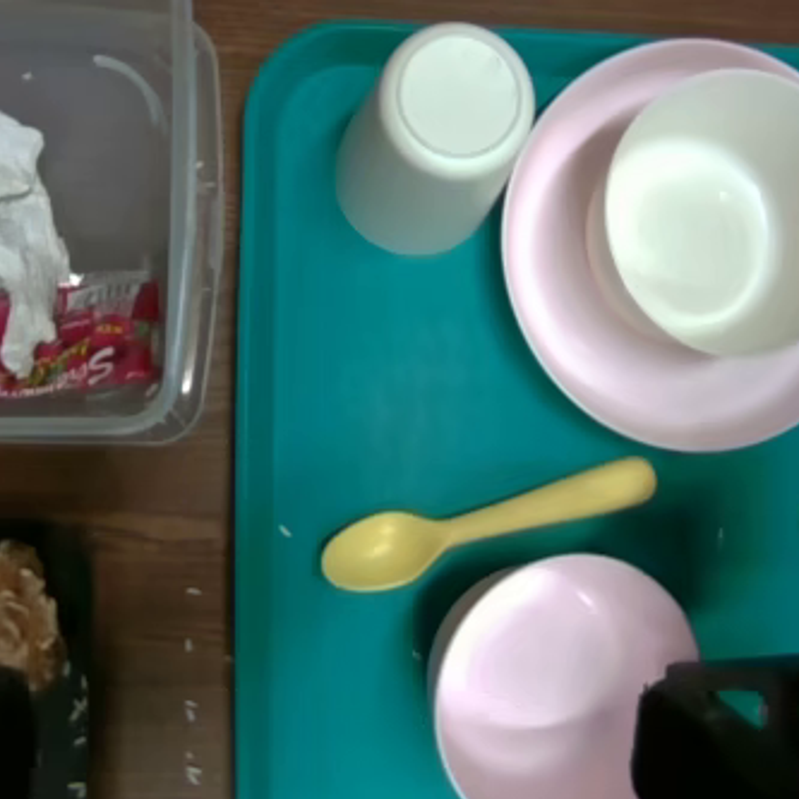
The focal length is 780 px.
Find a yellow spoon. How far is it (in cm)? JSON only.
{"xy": [380, 553], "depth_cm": 34.9}
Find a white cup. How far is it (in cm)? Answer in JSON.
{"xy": [440, 128], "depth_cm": 27.4}
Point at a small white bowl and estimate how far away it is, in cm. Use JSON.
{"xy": [737, 205], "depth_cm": 37.2}
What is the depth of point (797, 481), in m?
0.38
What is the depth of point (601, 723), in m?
0.36
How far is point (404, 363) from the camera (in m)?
0.36
